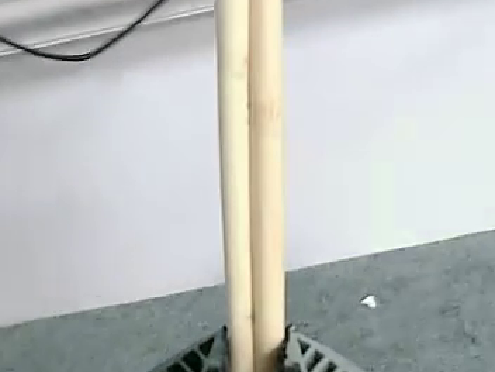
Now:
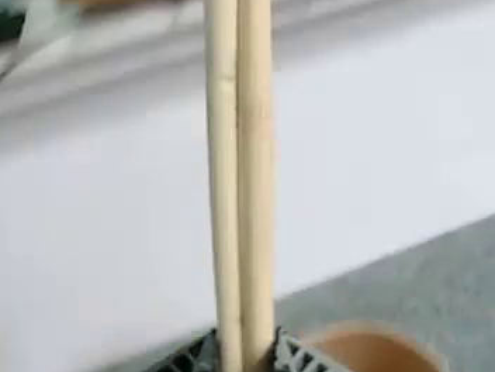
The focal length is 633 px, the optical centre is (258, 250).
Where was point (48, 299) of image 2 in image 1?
[189, 212]
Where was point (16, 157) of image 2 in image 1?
[178, 61]
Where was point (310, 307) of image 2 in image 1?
[466, 260]
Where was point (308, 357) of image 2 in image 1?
on the gripper
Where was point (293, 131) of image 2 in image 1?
out of view
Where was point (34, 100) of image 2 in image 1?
[212, 2]
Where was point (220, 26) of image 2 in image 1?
moved
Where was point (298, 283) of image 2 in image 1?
[457, 230]
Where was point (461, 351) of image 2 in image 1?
out of view
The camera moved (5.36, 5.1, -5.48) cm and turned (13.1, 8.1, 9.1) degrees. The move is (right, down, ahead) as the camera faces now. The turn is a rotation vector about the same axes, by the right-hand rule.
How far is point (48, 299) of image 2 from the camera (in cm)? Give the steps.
Same point in image 1: (189, 212)
Lens distortion: small
Corrected for the turn = (189, 212) rotated by (-13.1, -8.1, -9.1) degrees = (101, 378)
Shift in y = 378 - 299 = 79 px
Pixels from centre = 378 - 250 = 128 px
Depth = (focal length × move down - pixels from centre × move ahead) / shift = (633 × 5.1 - 128 × (-5.48)) / 79 = (3228.3 - (-701.44)) / 79 = 3929.74 / 79 = 49.7 cm
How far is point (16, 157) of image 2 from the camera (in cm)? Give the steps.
Same point in image 1: (178, 61)
Lens distortion: small
Corrected for the turn = (178, 61) rotated by (-13.1, -8.1, -9.1) degrees = (72, 229)
Shift in y = 229 - 157 = 72 px
Pixels from centre = 229 - 250 = -21 px
Depth = (focal length × move down - pixels from centre × move ahead) / shift = (633 × 5.1 - (-21) × (-5.48)) / 72 = (3228.3 - 115.08) / 72 = 3113.22 / 72 = 43.2 cm
